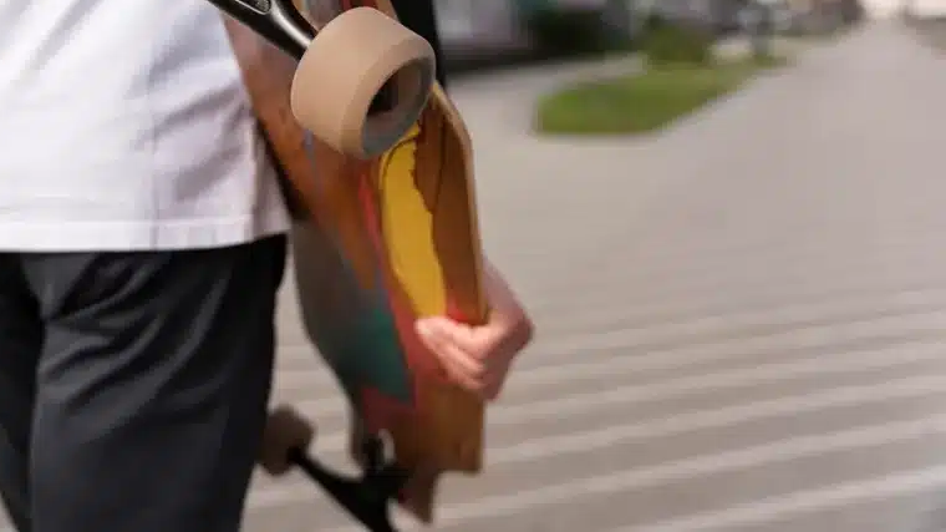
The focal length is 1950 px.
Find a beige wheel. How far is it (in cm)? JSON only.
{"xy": [360, 81], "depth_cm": 94.1}
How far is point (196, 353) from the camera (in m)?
1.176
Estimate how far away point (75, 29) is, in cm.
116.4
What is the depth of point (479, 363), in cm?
120.3
